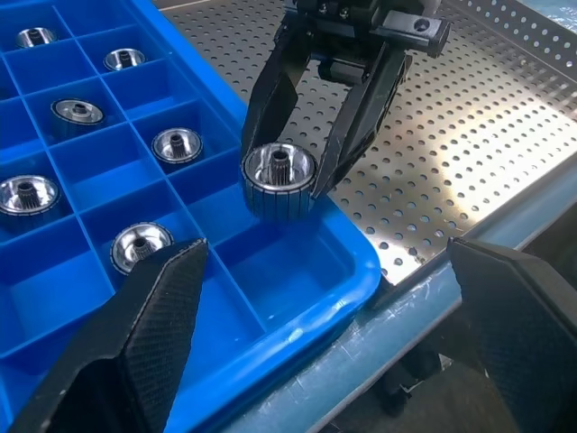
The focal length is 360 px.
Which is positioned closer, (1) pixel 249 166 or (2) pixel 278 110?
(1) pixel 249 166

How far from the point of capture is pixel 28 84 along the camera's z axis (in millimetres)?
273

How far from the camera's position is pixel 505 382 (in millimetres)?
76

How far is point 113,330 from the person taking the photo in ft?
0.20

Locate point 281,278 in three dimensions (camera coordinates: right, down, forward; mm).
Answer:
(-5, 37, 222)

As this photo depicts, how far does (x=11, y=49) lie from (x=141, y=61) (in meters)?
0.11

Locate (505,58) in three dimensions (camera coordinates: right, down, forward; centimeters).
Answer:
(26.2, -19.6, 42.4)

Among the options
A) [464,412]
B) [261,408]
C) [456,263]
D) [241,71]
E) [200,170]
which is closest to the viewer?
[456,263]

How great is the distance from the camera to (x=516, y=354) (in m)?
0.07

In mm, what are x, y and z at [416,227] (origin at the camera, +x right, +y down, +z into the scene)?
(95, 7, 264)

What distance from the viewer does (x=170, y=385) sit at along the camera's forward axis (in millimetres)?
75

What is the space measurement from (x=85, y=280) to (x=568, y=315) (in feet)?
0.74

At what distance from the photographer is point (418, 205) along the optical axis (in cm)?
27.8

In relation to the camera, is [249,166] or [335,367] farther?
[335,367]

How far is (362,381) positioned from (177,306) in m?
0.16

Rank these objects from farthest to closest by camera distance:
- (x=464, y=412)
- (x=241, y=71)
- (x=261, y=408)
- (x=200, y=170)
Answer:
(x=464, y=412), (x=241, y=71), (x=200, y=170), (x=261, y=408)

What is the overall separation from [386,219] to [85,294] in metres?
0.21

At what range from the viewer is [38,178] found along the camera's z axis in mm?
216

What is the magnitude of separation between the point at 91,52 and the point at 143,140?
0.355 ft

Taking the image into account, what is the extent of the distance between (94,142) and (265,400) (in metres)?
0.19

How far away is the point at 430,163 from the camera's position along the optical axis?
0.31 m

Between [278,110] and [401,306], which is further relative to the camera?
[401,306]

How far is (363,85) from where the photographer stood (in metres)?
0.16
